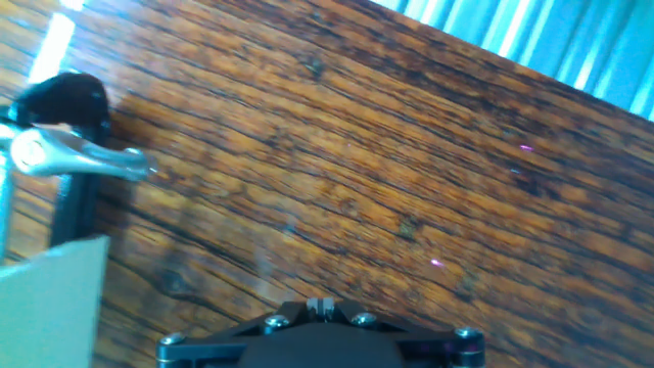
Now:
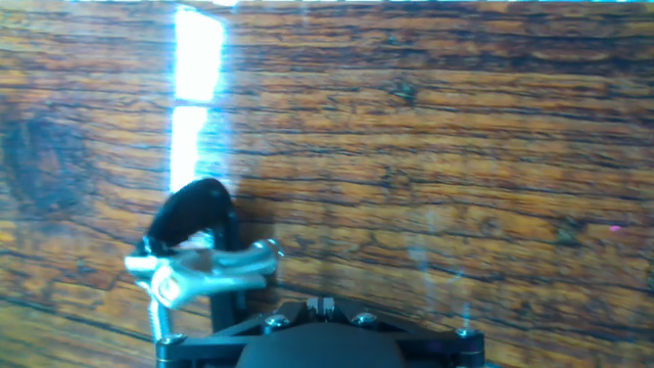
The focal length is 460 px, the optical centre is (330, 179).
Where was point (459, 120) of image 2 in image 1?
[351, 107]
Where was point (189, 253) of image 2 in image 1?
[59, 131]
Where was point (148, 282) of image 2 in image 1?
[4, 150]
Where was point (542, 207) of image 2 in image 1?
[394, 201]
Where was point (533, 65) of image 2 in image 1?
[423, 83]
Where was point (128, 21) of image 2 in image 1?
out of view
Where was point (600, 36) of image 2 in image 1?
[478, 77]
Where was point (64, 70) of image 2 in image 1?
out of view
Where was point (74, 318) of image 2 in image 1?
out of view
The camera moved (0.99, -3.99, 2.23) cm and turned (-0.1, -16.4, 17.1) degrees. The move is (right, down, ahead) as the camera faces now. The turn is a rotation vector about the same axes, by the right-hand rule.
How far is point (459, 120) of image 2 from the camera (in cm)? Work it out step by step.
In image 1: (351, 107)
Lens distortion: small
With the camera's turn undone = (351, 107) rotated by (0.1, 16.4, -17.1) degrees = (462, 79)
Shift in y = 79 − 120 = -41 px
Pixels from centre = 79 − 179 = -100 px
Depth = (focal length × move down − pixels from centre × move ahead) ÷ shift = (460 × (-3.99) − (-100) × 2.23) ÷ (-41) = (-1835.4 − (-223)) ÷ (-41) = -1612.4 ÷ (-41) = 39.3 cm
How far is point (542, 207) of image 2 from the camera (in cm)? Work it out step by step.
In image 1: (394, 201)
Lens distortion: small
With the camera's turn undone = (394, 201) rotated by (0.1, 16.4, -17.1) degrees = (540, 160)
Shift in y = 160 − 207 = -47 px
Pixels from centre = 160 − 179 = -19 px
Depth = (focal length × move down − pixels from centre × move ahead) ÷ shift = (460 × (-3.99) − (-19) × 2.23) ÷ (-47) = (-1835.4 − (-42.37)) ÷ (-47) = -1793.03 ÷ (-47) = 38.1 cm
